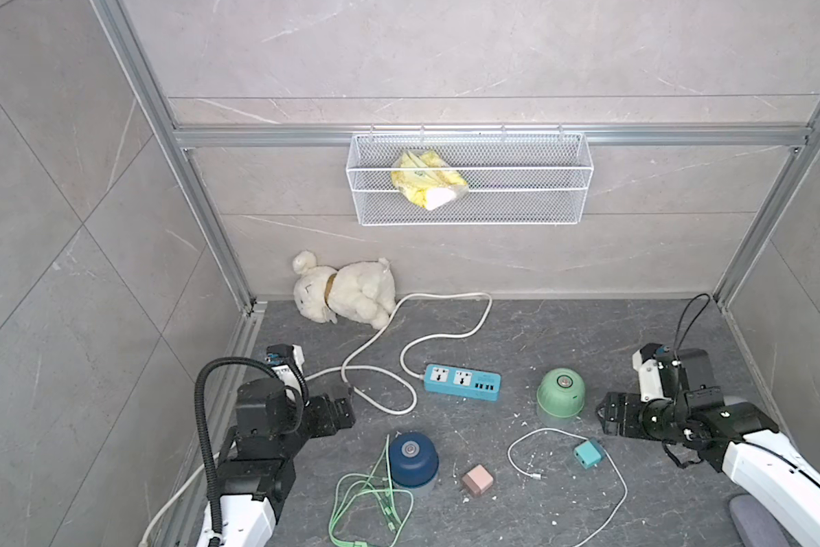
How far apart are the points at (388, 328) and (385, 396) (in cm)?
19.6
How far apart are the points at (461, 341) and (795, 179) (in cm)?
75.3
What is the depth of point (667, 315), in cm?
120.8
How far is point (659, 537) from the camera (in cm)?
87.0
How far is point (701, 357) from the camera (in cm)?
64.5
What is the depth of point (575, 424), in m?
1.007
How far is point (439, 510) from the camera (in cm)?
89.6
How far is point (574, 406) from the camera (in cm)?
92.9
